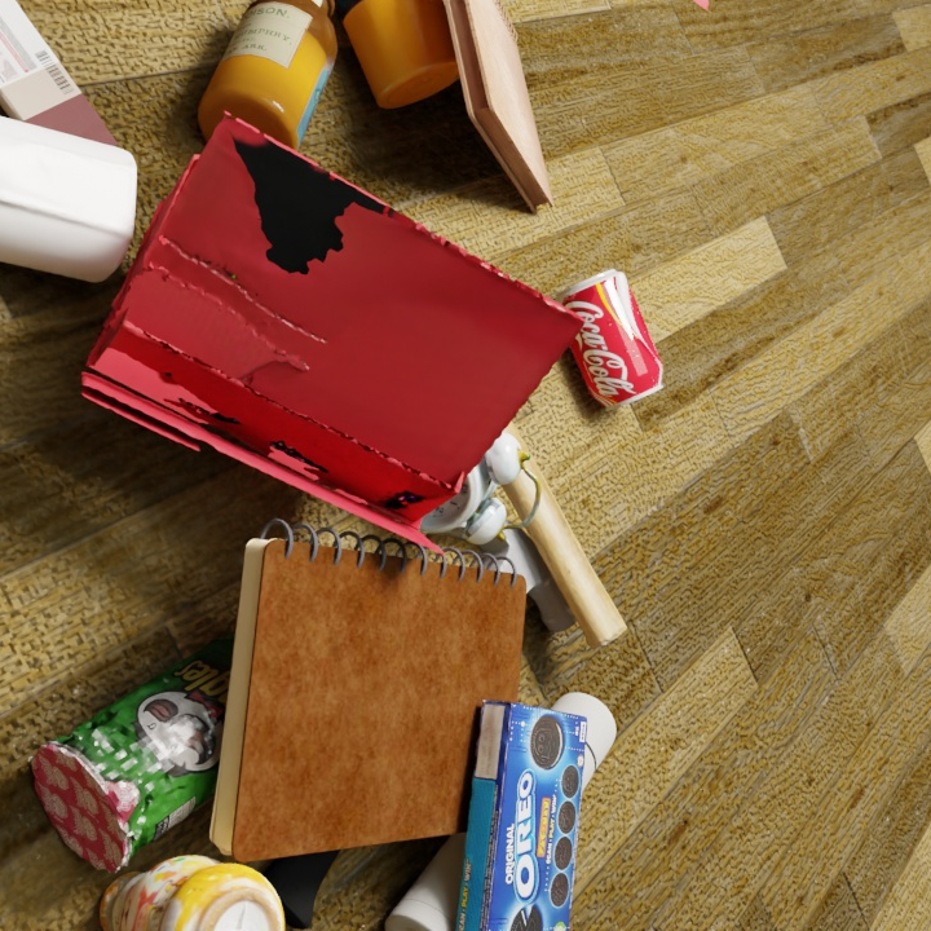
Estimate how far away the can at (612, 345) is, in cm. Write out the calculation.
Edge pixels: (583, 280), (633, 401)
True size ~ 10.8 cm
Size in the image = sqrt((633 - 583)**2 + (401 - 280)**2) = 131 px
Focal length ~ 1190 px
Depth = focal length * true size / size in the image = 1190 * 10.8 / 131 = 98.1 cm
